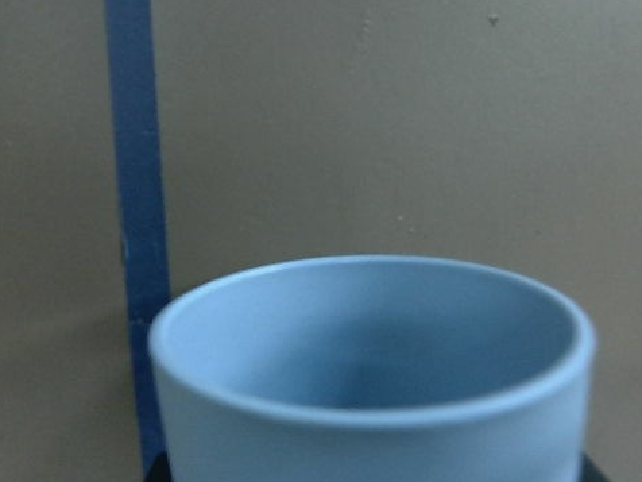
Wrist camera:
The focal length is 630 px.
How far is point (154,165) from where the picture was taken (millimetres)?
141 millimetres

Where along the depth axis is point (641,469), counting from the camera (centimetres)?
20.0 centimetres

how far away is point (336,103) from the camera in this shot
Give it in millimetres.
154 millimetres

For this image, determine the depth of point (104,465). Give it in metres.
0.145 metres

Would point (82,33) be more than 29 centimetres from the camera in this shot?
no

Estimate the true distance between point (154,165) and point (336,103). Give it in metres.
0.046 metres

